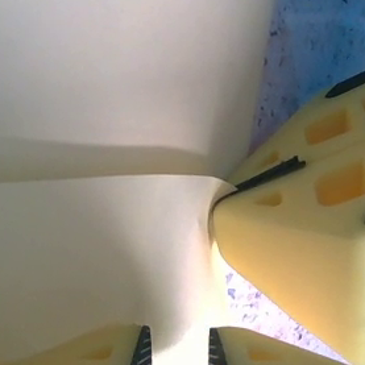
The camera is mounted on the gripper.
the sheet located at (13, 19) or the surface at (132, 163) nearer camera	The sheet located at (13, 19)
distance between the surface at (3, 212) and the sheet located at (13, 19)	28 millimeters
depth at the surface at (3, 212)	77 millimeters
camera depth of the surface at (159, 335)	111 millimeters
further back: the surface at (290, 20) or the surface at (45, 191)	The surface at (290, 20)
